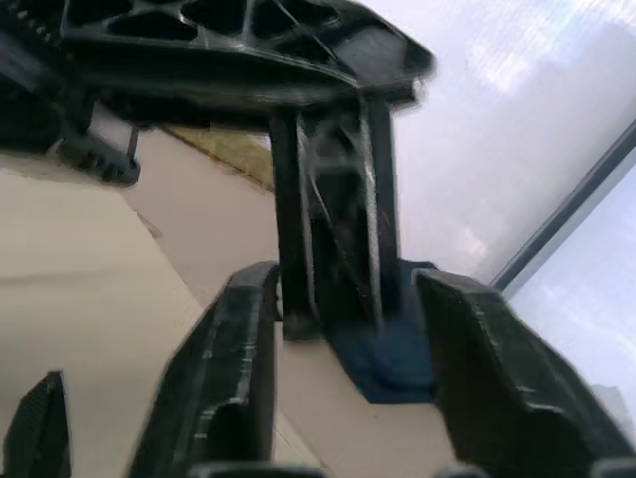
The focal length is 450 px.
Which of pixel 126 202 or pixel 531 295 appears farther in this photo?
pixel 531 295

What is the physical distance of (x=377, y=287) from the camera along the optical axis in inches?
3.55

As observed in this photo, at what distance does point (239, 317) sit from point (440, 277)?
38 mm

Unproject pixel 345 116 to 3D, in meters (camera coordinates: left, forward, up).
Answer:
(-0.005, 0.087, 0.024)

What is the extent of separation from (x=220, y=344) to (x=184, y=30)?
2.33 inches

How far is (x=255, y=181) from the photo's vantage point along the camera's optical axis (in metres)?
0.667

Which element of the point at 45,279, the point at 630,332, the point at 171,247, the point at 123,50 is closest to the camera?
the point at 123,50

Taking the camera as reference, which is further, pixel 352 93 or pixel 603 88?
pixel 603 88

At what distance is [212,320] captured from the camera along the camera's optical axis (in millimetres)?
71

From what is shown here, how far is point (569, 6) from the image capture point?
71.4 centimetres

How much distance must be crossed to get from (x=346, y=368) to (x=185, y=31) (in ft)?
1.238

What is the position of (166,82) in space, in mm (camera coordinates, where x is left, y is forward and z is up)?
(29, 84, 29)

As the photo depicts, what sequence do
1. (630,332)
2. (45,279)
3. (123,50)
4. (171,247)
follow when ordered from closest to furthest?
(123,50) → (45,279) → (171,247) → (630,332)

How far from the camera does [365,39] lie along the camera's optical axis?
8.9 centimetres

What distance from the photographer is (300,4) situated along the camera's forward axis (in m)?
0.088

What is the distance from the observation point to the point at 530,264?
757 millimetres

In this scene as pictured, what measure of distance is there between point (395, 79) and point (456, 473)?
0.216 feet

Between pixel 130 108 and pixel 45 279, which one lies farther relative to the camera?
pixel 45 279

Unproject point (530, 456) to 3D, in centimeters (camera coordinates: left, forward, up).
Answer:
(-3.0, 6.3, -3.0)

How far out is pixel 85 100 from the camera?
0.277 feet

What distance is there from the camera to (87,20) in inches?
3.22

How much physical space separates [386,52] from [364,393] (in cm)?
36.7
